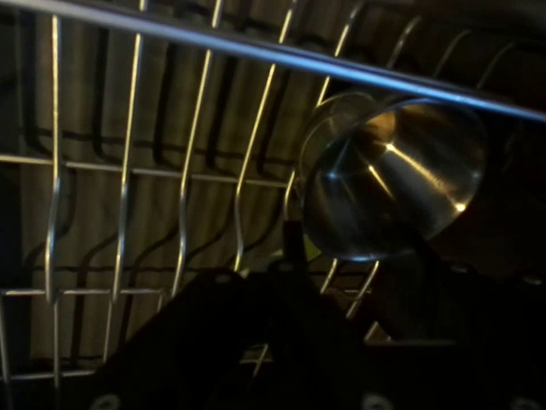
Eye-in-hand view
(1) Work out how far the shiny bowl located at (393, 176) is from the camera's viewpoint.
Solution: 221 mm
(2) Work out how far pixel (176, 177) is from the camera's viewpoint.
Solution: 239 mm
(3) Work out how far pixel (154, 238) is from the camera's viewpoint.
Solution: 259 mm
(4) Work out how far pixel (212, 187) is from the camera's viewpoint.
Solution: 248 mm
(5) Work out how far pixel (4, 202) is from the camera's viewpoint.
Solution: 219 mm
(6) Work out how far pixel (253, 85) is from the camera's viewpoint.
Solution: 222 mm
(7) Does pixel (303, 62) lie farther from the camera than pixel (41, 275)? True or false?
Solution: false
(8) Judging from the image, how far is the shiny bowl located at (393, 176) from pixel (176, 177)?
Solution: 121 mm
